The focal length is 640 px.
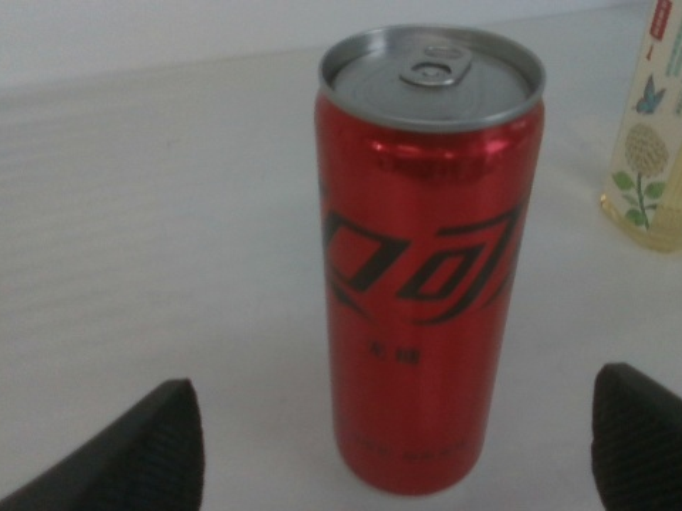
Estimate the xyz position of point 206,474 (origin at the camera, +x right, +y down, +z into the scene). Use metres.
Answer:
(-0.049, 0.080, 0.239)

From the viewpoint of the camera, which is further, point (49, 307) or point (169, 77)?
point (169, 77)

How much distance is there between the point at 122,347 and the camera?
293 millimetres

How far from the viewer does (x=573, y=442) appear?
240 mm

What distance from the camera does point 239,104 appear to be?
486 millimetres

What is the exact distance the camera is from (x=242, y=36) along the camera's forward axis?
1.763 ft

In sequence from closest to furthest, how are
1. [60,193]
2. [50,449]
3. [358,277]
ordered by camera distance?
[358,277]
[50,449]
[60,193]

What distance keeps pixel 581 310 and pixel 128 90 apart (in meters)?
0.385

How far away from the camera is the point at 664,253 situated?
0.325 metres

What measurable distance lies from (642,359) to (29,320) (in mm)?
277

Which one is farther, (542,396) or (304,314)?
(304,314)

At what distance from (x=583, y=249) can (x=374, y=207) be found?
21.4 cm

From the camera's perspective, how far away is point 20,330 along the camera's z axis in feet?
1.001

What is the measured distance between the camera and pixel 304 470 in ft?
0.779

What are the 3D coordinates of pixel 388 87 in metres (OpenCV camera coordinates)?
(0.012, -0.042, 0.160)

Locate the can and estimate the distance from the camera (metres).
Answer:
(425,256), 0.158 metres

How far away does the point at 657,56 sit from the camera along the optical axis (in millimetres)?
280

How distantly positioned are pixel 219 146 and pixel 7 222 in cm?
13.2
